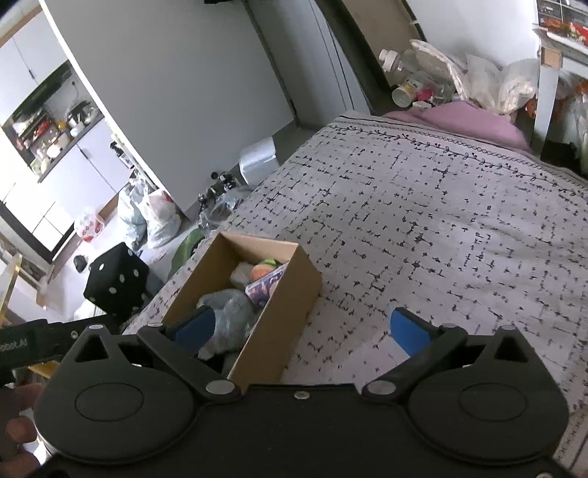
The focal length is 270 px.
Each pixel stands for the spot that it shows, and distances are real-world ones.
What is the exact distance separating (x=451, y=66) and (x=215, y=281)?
672 mm

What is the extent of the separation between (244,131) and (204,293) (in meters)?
1.255

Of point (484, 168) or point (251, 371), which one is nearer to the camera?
point (251, 371)

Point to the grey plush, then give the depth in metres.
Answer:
[227,313], 0.326 metres

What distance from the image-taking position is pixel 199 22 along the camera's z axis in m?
0.930

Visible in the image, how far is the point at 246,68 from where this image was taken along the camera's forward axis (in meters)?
1.237

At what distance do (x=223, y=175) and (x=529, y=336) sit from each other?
1335 mm

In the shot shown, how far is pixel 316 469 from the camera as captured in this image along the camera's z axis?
3.4cm

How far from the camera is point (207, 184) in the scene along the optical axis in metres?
1.394

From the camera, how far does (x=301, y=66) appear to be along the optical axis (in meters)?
1.209

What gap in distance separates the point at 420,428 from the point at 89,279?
1470mm

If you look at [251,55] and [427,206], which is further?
[251,55]

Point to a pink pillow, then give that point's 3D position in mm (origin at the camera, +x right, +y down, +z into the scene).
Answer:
[473,120], at (371, -264, 465)

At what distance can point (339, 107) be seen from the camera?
4.217 ft

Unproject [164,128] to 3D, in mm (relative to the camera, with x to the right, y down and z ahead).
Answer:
(-652, -540, 1100)

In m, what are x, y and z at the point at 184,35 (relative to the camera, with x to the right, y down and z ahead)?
(-0.553, -0.974, 0.924)

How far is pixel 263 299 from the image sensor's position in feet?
1.140

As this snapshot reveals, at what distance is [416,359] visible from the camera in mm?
66
